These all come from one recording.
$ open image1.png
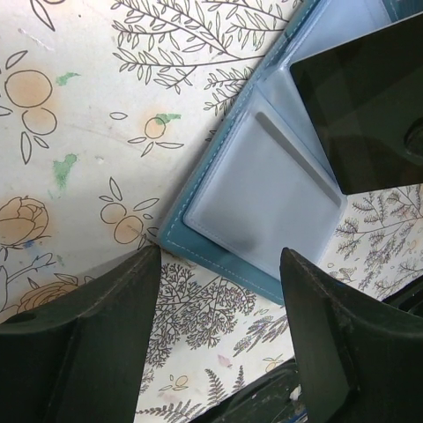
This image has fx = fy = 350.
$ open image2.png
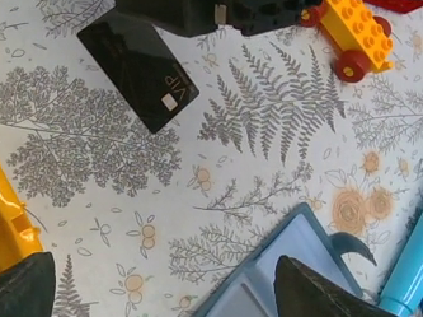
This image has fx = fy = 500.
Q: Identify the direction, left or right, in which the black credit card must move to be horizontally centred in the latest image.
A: right
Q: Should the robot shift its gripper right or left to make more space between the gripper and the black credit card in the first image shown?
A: left
